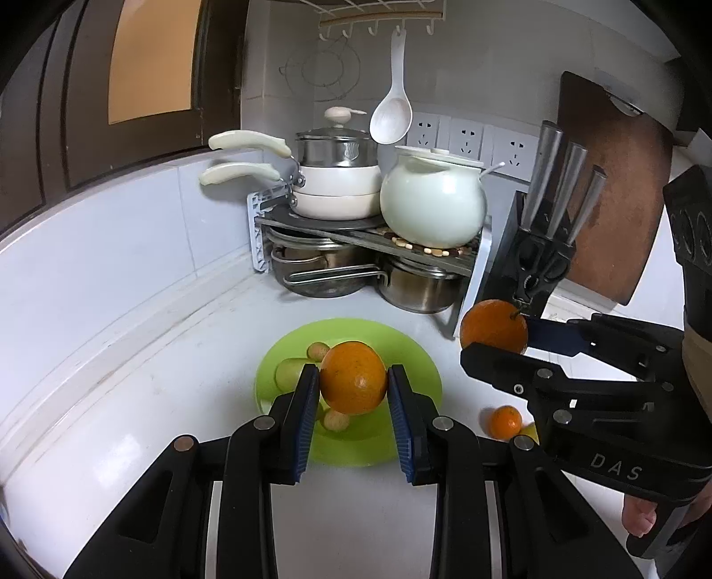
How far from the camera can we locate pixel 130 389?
0.895ft

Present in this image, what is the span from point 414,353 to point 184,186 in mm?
419

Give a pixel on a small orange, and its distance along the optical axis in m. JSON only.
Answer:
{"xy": [505, 420], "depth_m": 0.250}

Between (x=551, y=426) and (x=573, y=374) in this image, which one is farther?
(x=573, y=374)

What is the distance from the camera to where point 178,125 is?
322mm

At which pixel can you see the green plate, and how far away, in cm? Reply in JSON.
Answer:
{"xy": [413, 356], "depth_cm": 35.0}

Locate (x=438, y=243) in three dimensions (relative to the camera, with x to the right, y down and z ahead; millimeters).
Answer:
(113, -77, 345)

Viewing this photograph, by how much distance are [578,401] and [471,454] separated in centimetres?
4.9

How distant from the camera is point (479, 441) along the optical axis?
72 mm

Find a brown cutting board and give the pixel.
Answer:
[616,192]

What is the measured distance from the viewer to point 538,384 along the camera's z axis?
83 mm

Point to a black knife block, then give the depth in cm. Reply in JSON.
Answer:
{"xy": [540, 249], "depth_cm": 26.7}

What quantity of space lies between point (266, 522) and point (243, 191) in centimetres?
50.6

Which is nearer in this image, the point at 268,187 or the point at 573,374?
the point at 573,374

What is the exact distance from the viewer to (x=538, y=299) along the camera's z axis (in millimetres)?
325

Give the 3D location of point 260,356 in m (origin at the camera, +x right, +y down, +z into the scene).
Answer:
(-0.128, 0.074, 0.356)

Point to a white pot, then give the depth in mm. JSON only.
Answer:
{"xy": [433, 202], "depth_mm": 308}

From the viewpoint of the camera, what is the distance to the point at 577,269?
1.271 feet

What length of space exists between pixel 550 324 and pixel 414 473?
0.391ft

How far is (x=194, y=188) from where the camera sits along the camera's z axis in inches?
13.91

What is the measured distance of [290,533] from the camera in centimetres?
17.6

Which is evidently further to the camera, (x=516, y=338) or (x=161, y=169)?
(x=161, y=169)

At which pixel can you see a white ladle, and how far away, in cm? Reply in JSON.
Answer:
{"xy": [393, 112], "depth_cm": 35.4}
